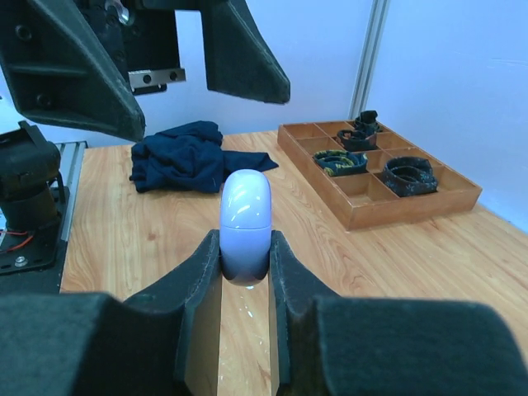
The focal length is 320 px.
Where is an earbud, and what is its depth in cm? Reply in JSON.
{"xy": [246, 194], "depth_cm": 11.9}
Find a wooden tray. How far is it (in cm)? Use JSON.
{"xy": [380, 202], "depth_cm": 50.9}
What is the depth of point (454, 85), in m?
0.647
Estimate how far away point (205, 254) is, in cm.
11.3
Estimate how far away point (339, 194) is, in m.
0.527
